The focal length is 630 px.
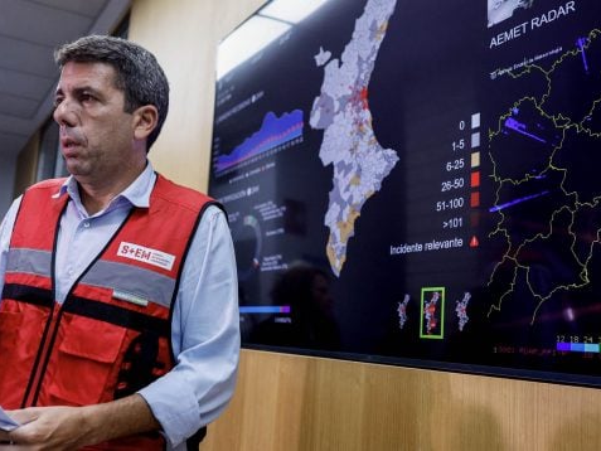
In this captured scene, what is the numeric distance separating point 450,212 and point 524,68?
32 centimetres

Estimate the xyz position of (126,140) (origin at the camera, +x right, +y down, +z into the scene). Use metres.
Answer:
(-0.36, -0.17, 1.29)

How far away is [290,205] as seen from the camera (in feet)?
6.28

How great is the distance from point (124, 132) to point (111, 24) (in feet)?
11.5

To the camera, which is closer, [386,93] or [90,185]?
[90,185]

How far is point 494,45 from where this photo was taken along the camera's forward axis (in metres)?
1.30

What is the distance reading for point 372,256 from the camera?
5.07 ft

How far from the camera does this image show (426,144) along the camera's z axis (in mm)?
1430

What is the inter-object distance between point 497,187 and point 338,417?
0.73 metres

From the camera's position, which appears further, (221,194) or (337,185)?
(221,194)

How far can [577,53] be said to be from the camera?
1131mm

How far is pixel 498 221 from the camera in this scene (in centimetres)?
122

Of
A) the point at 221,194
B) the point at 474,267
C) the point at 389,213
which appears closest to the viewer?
the point at 474,267

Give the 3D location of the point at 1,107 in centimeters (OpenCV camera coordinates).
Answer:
(-293, -115, 613)

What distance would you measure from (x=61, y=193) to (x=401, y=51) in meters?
0.87

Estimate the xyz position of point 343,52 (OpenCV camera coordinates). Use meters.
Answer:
(0.12, -0.48, 1.76)

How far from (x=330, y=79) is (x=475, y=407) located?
0.99 m

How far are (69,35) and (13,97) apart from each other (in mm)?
1634

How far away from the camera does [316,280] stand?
1750 mm

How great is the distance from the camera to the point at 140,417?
105 cm

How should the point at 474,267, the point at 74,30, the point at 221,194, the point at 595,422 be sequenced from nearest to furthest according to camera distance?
the point at 595,422 < the point at 474,267 < the point at 221,194 < the point at 74,30

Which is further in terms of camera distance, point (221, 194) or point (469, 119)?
point (221, 194)

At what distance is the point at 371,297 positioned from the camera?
1529 millimetres
